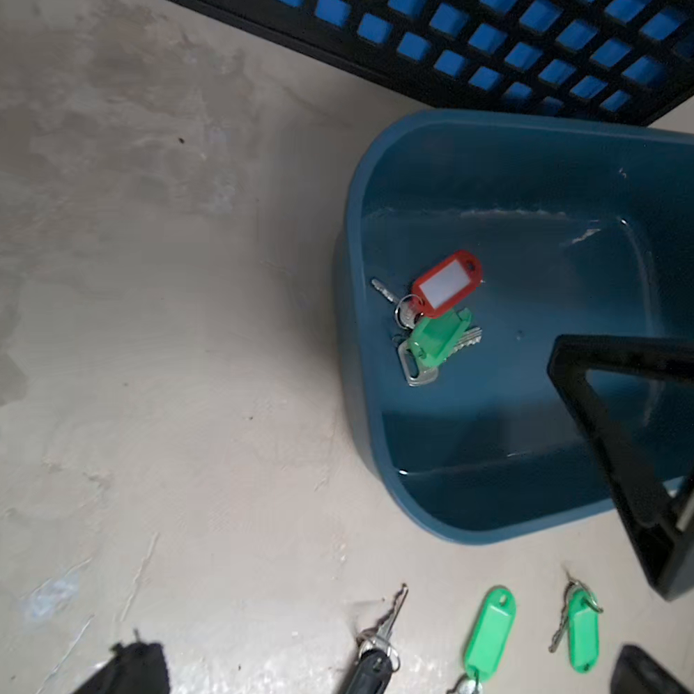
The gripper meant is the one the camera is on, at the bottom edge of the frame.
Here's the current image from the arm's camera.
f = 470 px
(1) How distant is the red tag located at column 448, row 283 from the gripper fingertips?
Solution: Approximately 19.1 cm.
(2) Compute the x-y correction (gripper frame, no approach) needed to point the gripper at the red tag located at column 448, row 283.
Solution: Go 3.2 cm to the right and 2.9 cm up.
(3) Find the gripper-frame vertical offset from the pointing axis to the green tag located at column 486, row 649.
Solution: It's 14.1 cm down.
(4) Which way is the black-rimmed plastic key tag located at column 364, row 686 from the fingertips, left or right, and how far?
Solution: Best guess: 1.2 cm to the left.
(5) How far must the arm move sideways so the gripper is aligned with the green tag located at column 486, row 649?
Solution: 5.4 cm to the right.
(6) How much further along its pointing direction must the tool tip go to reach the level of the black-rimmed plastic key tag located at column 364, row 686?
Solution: Around 8.6 cm forward.
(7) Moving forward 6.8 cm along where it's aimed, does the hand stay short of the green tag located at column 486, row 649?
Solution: yes
